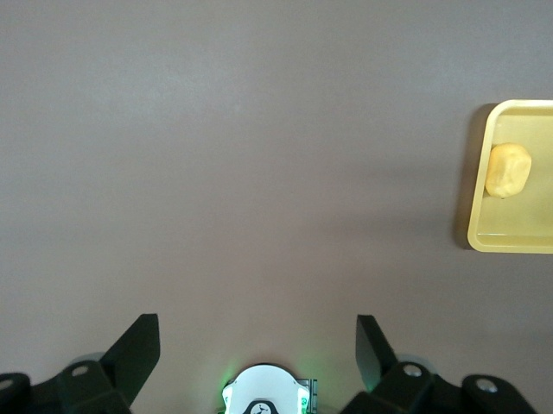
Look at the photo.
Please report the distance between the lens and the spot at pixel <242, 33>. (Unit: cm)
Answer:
Around 54.7cm
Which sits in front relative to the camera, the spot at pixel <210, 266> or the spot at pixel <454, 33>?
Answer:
The spot at pixel <454, 33>
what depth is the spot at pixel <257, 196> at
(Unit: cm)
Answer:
Around 61.6cm
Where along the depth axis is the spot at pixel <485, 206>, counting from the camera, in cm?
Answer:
Around 60.2cm
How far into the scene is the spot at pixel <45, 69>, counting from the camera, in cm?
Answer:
Around 57.7cm
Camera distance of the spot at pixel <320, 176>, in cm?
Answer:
Around 60.1cm
